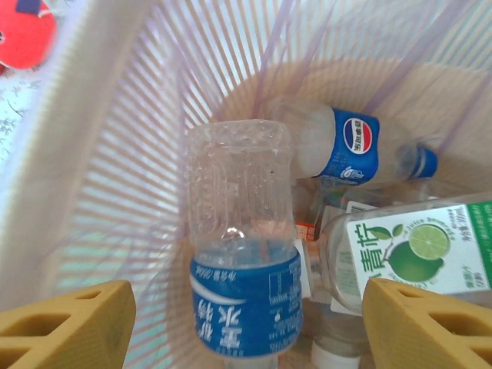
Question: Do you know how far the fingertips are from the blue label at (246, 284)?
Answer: approximately 0.058 m

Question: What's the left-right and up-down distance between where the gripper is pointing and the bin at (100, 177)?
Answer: 0.052 m to the left, then 0.027 m up

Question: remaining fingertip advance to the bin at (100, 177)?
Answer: approximately 0.028 m

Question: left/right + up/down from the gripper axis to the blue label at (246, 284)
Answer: 0.001 m to the left, then 0.039 m down

